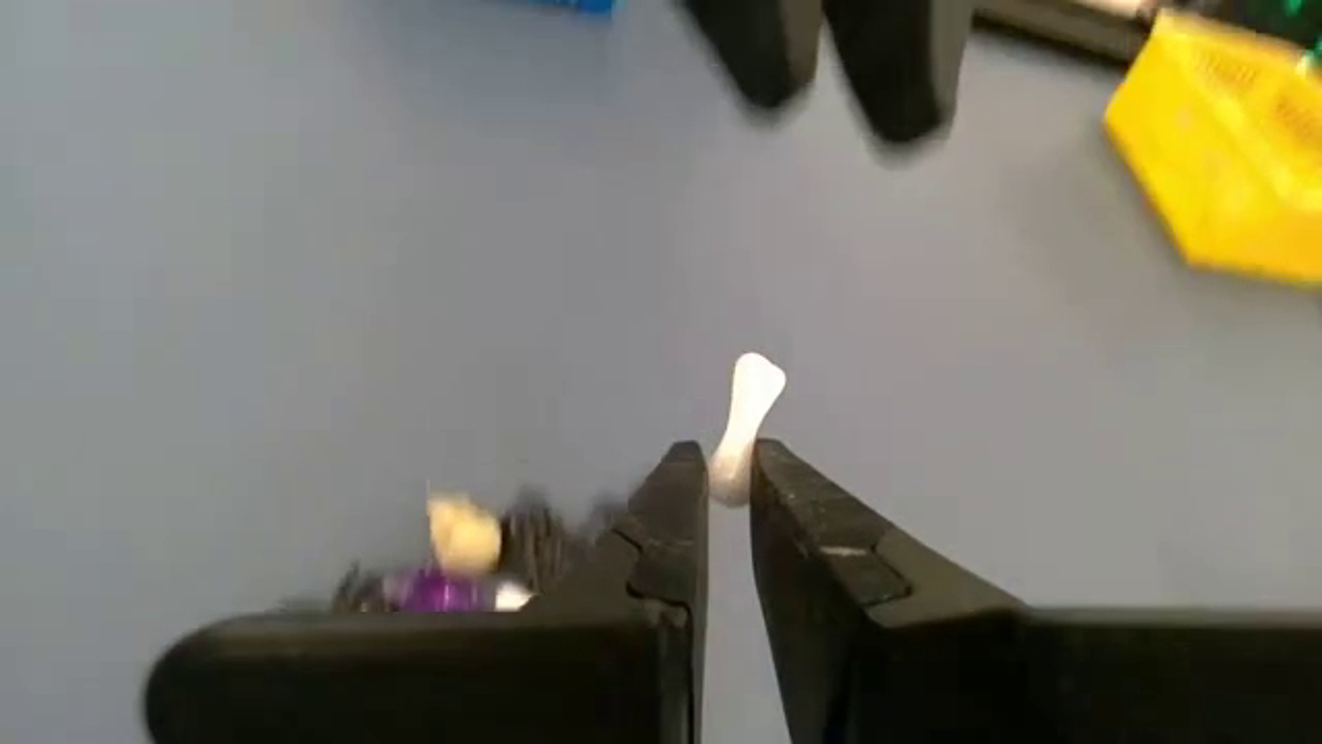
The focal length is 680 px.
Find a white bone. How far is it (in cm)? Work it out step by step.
Pixel: (759, 379)
Edges: (720, 501), (765, 357)
Size in the image = sqrt((765 - 720)**2 + (501 - 357)**2) = 151 px
True size ~ 2.6 cm
Distance = focal length * true size / size in the image = 680 * 2.6 / 151 = 11.7 cm
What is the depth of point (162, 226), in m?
0.211
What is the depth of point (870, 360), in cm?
25.8
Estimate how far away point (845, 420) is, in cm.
23.9
